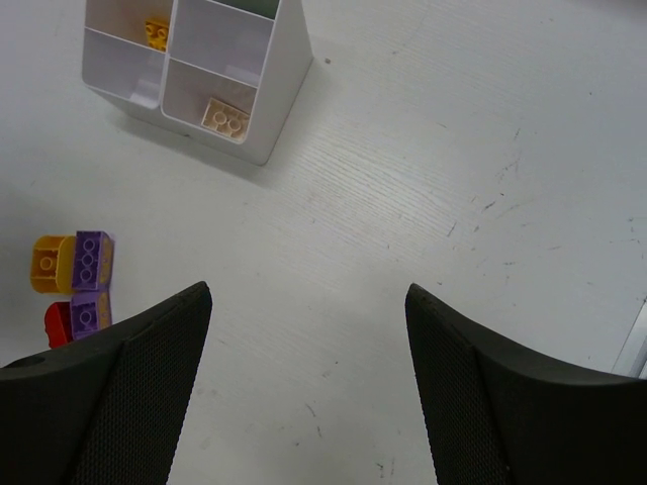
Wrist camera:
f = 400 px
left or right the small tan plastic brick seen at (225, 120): left
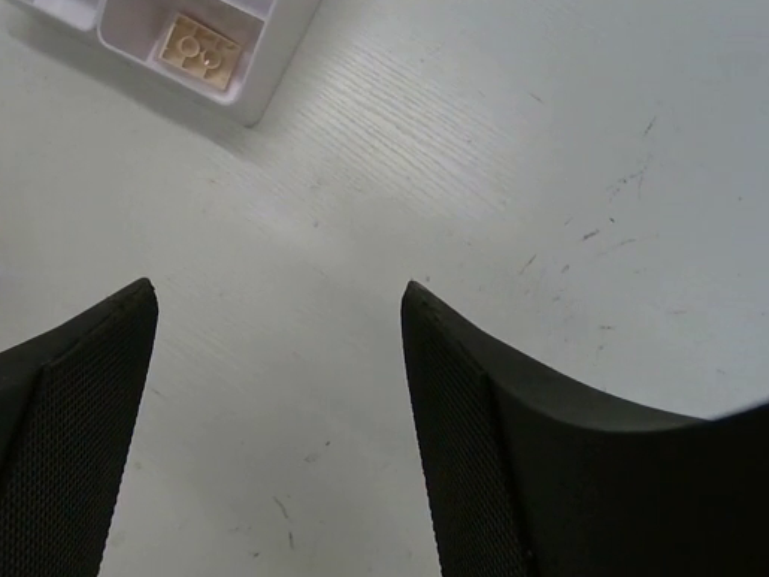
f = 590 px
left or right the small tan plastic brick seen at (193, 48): left
